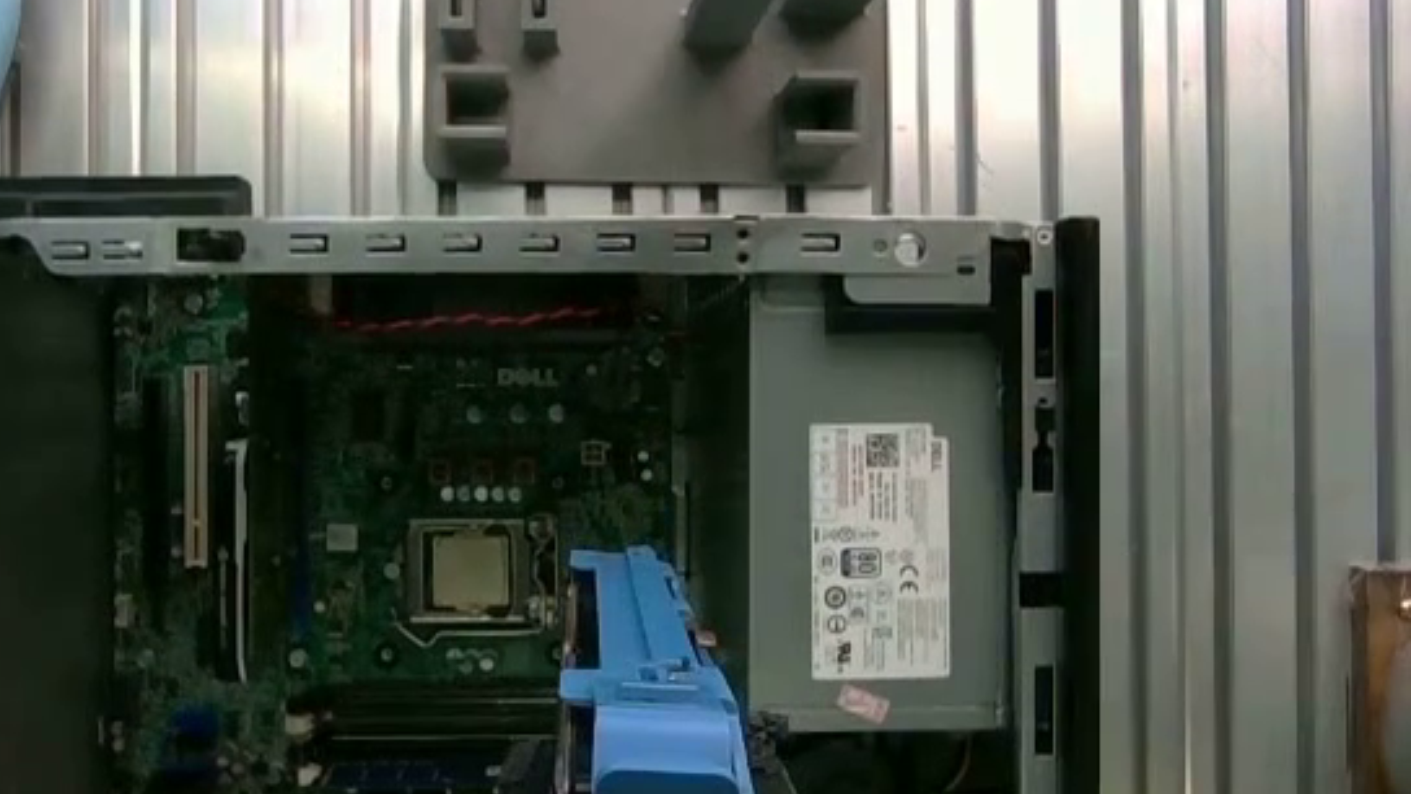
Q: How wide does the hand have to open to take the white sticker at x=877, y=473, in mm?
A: around 41mm
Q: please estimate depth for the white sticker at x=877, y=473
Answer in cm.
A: around 31.2cm
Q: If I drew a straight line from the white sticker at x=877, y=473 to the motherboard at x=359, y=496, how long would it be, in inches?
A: around 9.1in
